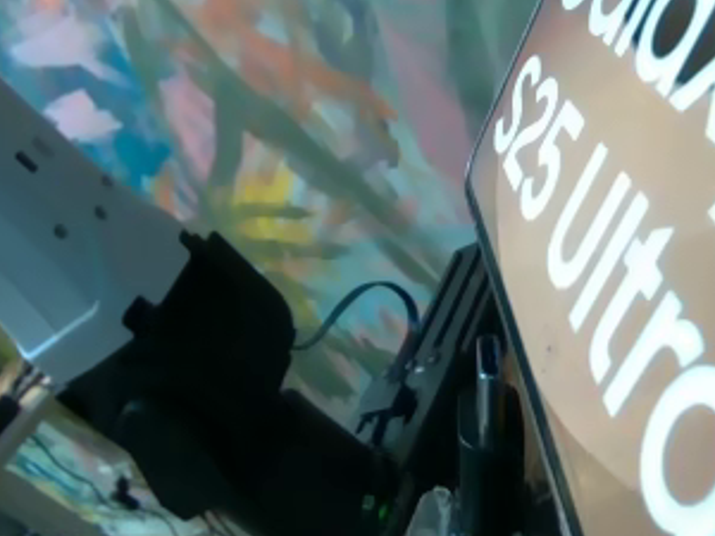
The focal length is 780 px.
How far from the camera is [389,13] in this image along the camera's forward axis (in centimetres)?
89.1

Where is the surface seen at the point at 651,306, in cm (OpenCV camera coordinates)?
(1.9, 0.2, 4.8)

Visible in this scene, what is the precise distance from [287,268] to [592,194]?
131.2 cm

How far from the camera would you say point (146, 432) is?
0.307m

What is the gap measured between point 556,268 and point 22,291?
253 mm

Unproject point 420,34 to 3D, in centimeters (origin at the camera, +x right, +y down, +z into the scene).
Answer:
(7.6, -26.9, 89.0)

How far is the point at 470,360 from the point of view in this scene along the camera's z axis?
16.34 inches

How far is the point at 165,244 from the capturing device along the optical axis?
314 mm

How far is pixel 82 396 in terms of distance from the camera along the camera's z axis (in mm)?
300

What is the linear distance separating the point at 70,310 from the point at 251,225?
103.9cm

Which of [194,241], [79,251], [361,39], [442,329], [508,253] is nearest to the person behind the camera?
[508,253]

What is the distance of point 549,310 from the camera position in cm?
6.3

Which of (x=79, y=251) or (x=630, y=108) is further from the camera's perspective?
(x=79, y=251)

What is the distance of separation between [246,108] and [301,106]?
0.098 m

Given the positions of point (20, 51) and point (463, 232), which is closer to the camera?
point (463, 232)

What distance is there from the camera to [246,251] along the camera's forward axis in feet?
4.540

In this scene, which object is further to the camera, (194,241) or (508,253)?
(194,241)

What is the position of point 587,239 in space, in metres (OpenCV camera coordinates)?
(0.019, -0.002, 0.060)

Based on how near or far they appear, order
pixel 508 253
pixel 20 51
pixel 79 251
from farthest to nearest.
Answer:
pixel 20 51
pixel 79 251
pixel 508 253

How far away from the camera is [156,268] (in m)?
0.309

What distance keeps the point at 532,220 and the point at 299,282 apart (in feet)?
4.301

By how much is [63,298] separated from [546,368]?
0.252 metres

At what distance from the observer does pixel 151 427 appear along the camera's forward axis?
0.305 m
